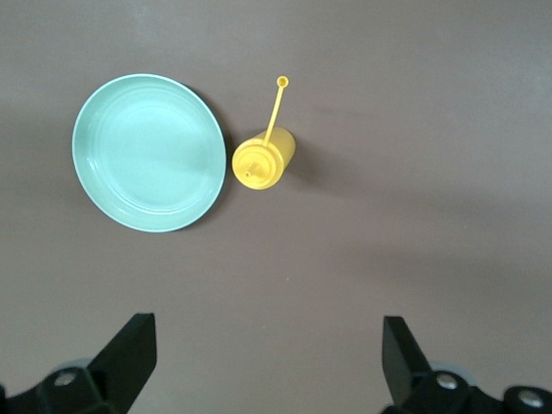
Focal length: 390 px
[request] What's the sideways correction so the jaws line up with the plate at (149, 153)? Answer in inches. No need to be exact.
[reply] left 7 in
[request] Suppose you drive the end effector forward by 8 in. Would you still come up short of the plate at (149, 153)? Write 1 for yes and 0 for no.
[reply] 1
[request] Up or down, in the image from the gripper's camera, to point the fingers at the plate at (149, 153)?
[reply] up
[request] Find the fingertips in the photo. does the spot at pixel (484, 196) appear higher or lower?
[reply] higher
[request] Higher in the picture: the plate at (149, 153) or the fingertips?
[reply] the plate at (149, 153)
